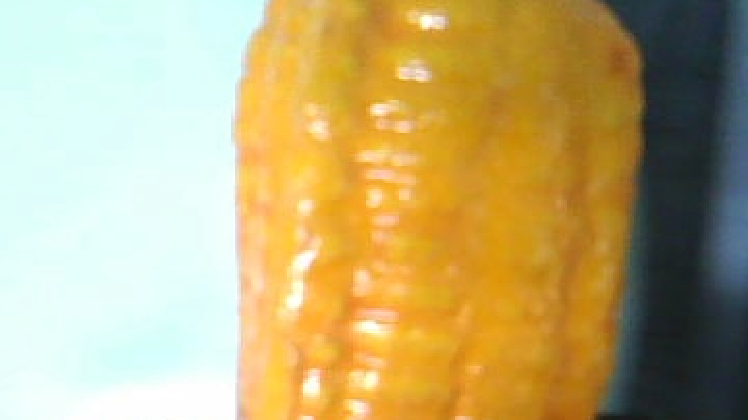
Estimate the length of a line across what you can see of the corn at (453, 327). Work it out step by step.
True size ≈ 3.8 cm
Opposite edges: (242, 321), (613, 333)
Size in the image = √((613 - 242)² + (333 - 321)²) = 371 px
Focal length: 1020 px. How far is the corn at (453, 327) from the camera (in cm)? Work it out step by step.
Depth = focal length · true size / size in the image = 1020 · 3.8 / 371 = 10.4 cm
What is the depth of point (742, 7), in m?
0.177
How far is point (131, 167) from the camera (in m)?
0.195
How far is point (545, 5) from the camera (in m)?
0.103
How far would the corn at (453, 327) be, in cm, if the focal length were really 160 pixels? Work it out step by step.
Depth = focal length · true size / size in the image = 160 · 3.8 / 371 = 1.6 cm
